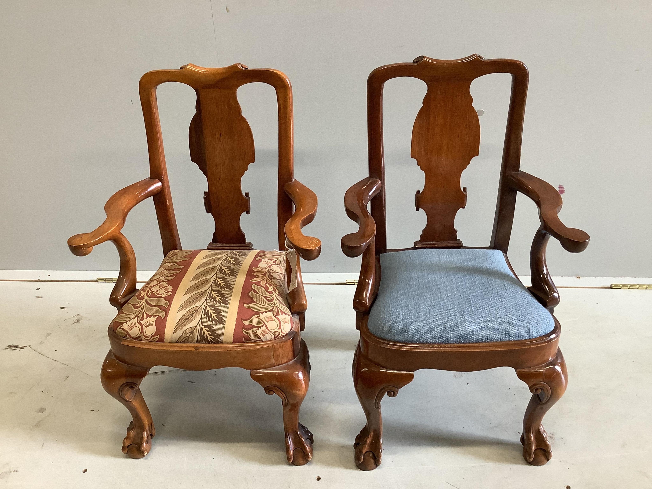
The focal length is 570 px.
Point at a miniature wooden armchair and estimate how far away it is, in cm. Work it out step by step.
Position in the image: (449, 273)
Edges: (443, 61), (531, 462)
Span in the image = sqrt((531 - 443)**2 + (462 - 61)**2) = 411 px
Real span ~ 59.7 cm
Distance = focal length * real span / span in the image = 570 * 59.7 / 411 = 82.8 cm
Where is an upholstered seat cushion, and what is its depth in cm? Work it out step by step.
Position in the image: (210, 299)
Edges: (115, 316), (286, 289)
Span in the image = sqrt((286 - 115)**2 + (316 - 289)**2) = 173 px
Real span ~ 24.8 cm
Distance = focal length * real span / span in the image = 570 * 24.8 / 173 = 81.7 cm
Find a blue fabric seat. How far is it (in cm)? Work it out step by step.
Position in the image: (454, 299)
Edges: (378, 292), (551, 315)
Span in the image = sqrt((551 - 378)**2 + (315 - 292)**2) = 175 px
Real span ~ 24.3 cm
Distance = focal length * real span / span in the image = 570 * 24.3 / 175 = 79.1 cm
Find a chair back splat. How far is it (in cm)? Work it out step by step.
Position in the image: (447, 144)
Edges: (441, 246), (453, 60)
Span in the image = sqrt((453 - 441)**2 + (246 - 60)**2) = 186 px
Real span ~ 29.9 cm
Distance = focal length * real span / span in the image = 570 * 29.9 / 186 = 91.6 cm
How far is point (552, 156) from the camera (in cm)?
118.9
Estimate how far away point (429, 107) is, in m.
0.902
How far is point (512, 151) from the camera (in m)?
0.903
